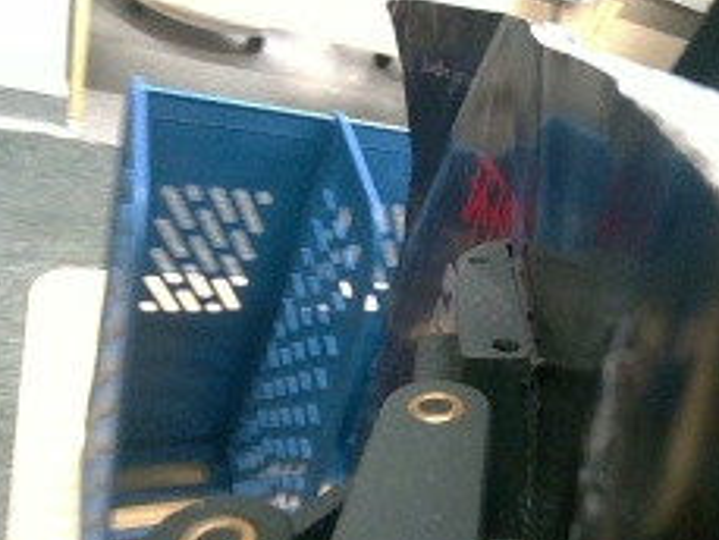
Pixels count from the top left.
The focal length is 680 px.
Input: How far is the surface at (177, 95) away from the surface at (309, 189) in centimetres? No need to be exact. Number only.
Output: 8
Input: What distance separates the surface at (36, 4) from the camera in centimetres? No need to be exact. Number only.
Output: 144
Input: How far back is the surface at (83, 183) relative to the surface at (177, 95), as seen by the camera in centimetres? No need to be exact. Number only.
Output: 124
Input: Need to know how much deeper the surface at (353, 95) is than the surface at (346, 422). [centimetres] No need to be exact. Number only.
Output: 186
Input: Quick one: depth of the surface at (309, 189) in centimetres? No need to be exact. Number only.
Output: 33
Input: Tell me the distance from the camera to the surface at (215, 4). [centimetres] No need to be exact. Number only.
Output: 154
